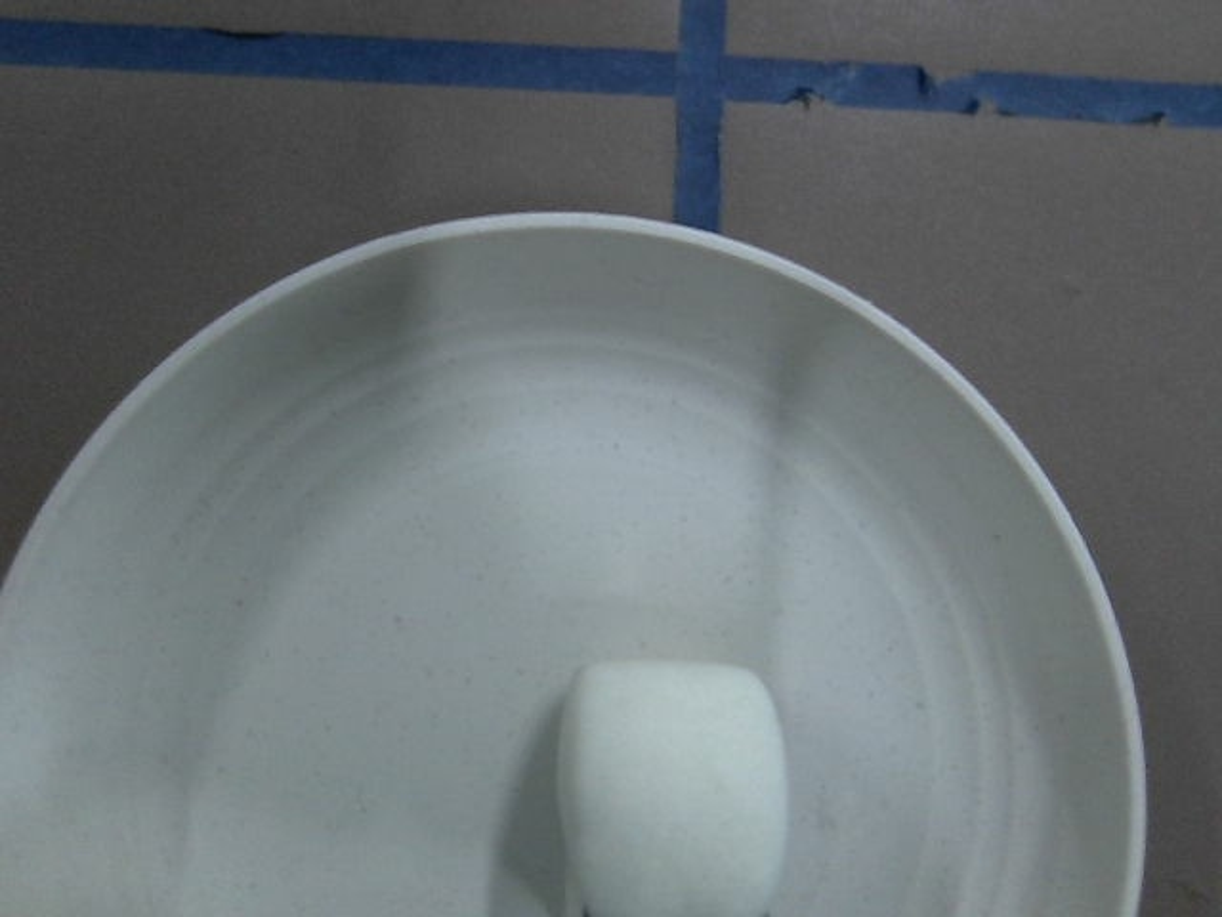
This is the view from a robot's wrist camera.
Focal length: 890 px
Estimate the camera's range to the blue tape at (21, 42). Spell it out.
eighteen centimetres
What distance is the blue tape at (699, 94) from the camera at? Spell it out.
nineteen centimetres
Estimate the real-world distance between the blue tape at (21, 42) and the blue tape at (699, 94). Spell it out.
fourteen centimetres
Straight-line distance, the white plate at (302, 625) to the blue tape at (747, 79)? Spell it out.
fifteen centimetres
